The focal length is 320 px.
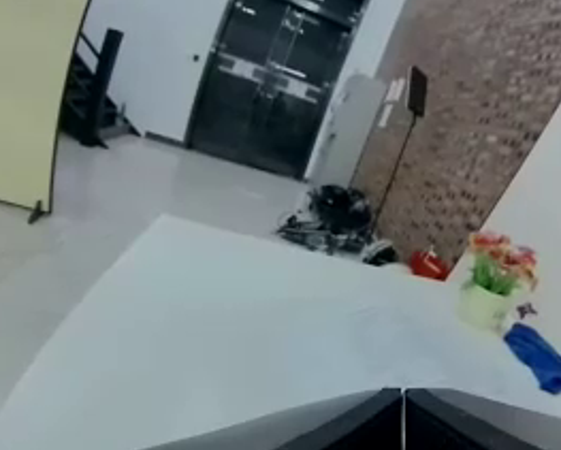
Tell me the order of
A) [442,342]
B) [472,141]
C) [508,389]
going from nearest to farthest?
[508,389] → [442,342] → [472,141]

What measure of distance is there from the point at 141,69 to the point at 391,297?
5.223 metres

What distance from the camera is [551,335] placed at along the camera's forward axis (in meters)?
0.830

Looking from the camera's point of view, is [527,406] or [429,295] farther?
[429,295]

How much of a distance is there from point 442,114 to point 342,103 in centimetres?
198.8

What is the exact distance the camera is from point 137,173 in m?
3.423

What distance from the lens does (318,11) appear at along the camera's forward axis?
4.537 m

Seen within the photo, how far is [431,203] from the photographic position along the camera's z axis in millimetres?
2329

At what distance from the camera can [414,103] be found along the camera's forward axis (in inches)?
96.85

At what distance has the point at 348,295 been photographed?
21.93 inches

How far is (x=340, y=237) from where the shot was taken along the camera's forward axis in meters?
2.890

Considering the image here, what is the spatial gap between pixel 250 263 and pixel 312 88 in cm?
494.3

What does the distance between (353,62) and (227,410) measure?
539.5 centimetres

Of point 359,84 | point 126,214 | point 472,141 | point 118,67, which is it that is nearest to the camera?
point 472,141

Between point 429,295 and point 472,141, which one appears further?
point 472,141

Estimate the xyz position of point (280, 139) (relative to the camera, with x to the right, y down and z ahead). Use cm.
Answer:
(-3.4, -135.8, 521.1)

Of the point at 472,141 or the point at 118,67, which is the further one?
the point at 118,67

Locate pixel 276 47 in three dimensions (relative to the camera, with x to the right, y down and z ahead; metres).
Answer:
(-0.191, -2.689, 4.740)

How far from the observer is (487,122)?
185.2 centimetres

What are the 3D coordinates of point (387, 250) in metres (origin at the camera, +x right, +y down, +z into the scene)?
(0.763, 0.189, 2.257)

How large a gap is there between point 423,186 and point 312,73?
3215 millimetres

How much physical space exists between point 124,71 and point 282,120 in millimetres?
2461

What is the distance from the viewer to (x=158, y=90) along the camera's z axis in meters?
4.773
